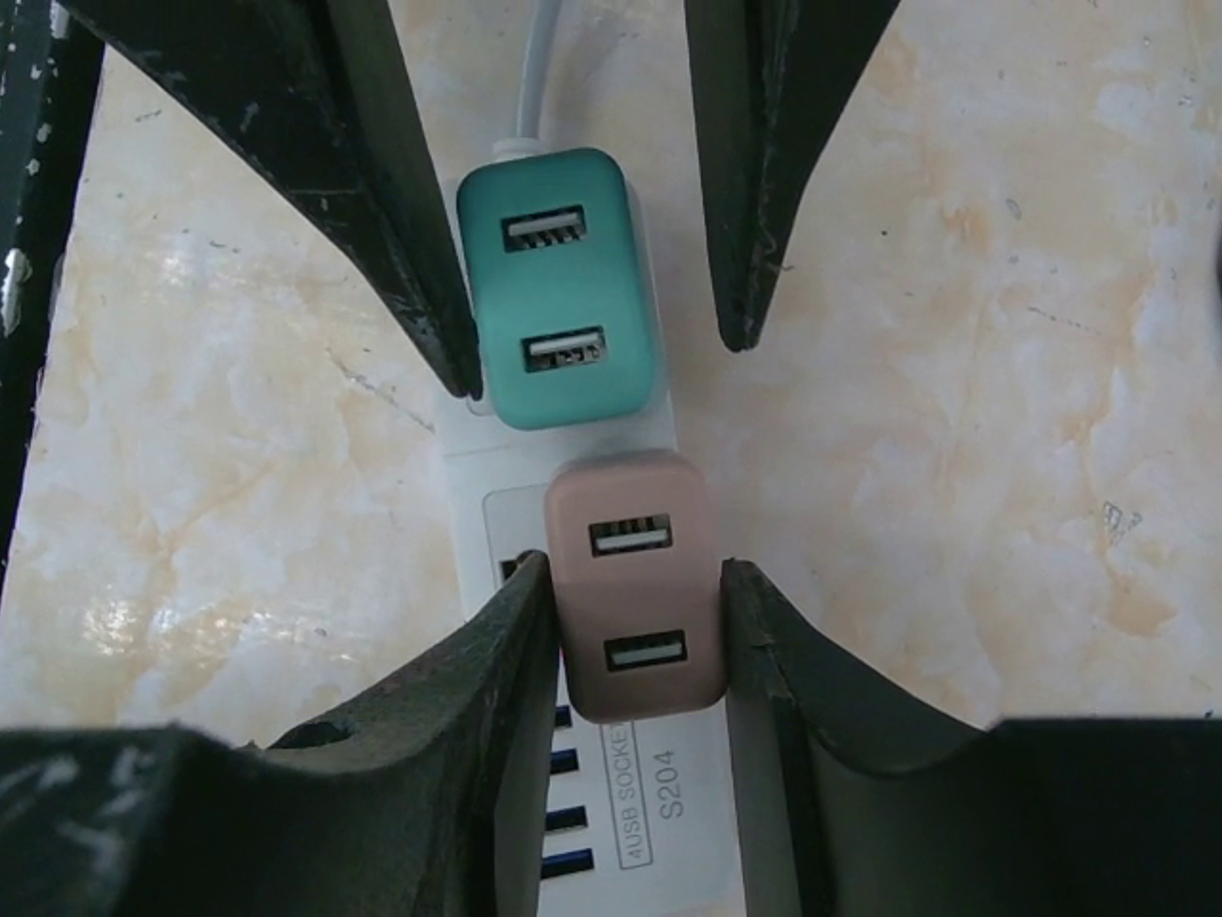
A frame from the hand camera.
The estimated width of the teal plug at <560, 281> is 0.025 meters.
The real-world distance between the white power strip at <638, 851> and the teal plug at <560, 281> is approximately 0.145 meters.
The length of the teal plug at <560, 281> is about 0.039 meters.
